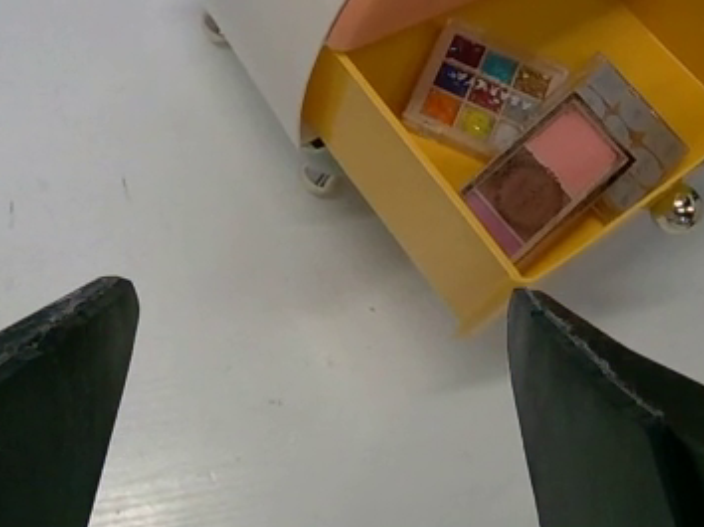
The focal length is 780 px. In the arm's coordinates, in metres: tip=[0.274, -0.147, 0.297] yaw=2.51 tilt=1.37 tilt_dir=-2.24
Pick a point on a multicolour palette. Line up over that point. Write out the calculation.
Multicolour palette: pixel (478, 98)
Where the gripper would land: (232, 501)
Error right in the picture ≈ 0.102 m
Error up in the picture ≈ 0.182 m
Picture right, in the arm's axes = (cos(yaw), sin(yaw)) = (cos(2.51), sin(2.51)) = (-0.807, 0.590)
Picture up, in the arm's axes = (-sin(yaw), cos(yaw)) = (-0.590, -0.807)
Move = error right · picture right + error up · picture up = 0.102 · (-0.807, 0.590) + 0.182 · (-0.590, -0.807) = (-0.190, -0.087) m
Target = tip + move = (0.274, -0.147) + (-0.190, -0.087) = (0.084, -0.234) m
Length of the move = √((-0.190)² + (-0.087)²) = 0.209 m
Lined up to begin with (within 0.02 m)? 0.209 ≥ 0.02, so no
